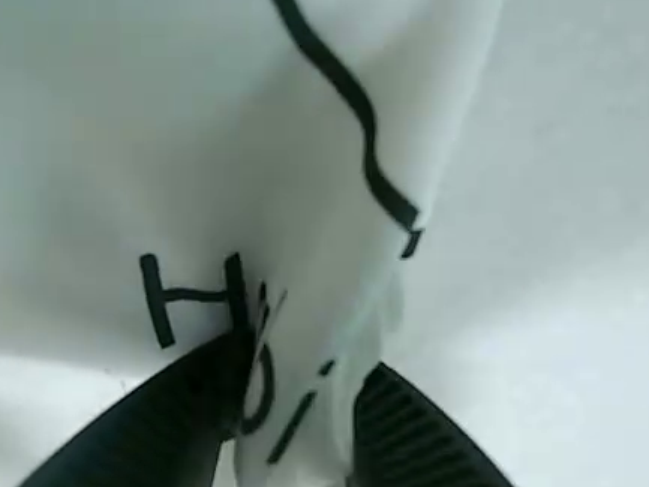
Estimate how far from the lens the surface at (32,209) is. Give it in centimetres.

12.3 centimetres

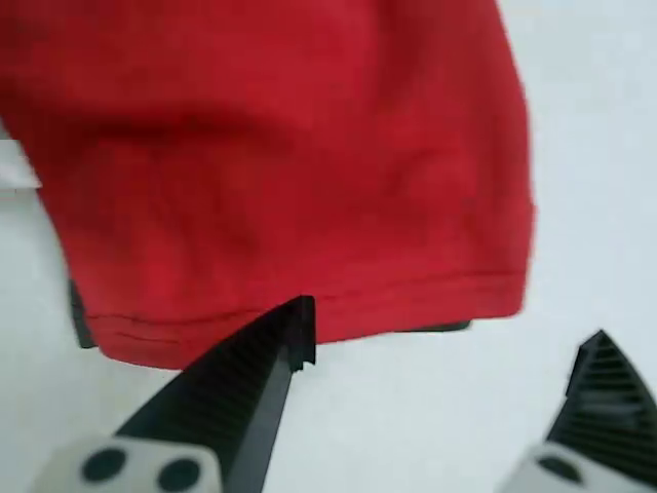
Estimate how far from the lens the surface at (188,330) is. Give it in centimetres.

14.7 centimetres

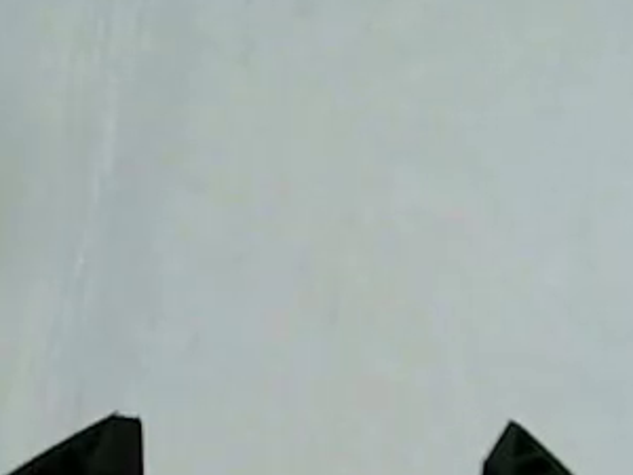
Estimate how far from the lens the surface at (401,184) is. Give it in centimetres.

28.5 centimetres

